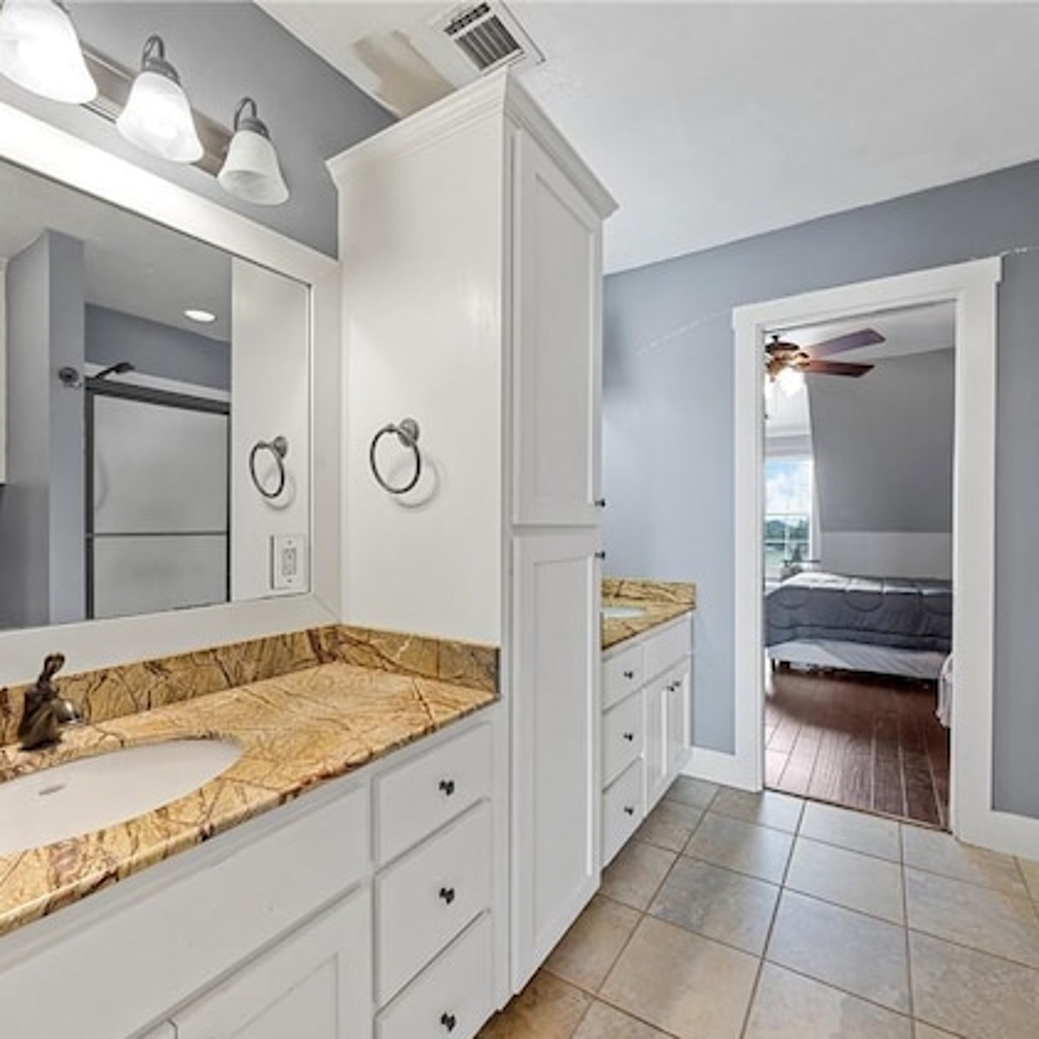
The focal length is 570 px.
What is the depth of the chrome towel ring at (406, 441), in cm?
138.1
